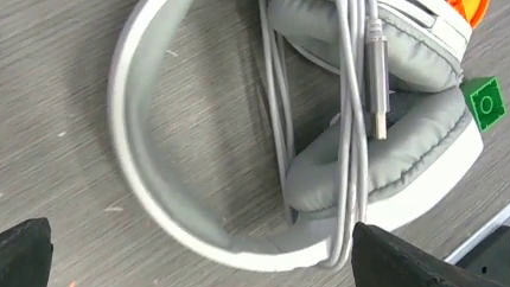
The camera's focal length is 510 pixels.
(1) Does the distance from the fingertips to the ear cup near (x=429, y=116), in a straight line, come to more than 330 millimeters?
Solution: No
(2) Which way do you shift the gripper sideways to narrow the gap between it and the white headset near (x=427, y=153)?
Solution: Right
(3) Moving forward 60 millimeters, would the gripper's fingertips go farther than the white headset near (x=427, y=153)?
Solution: No
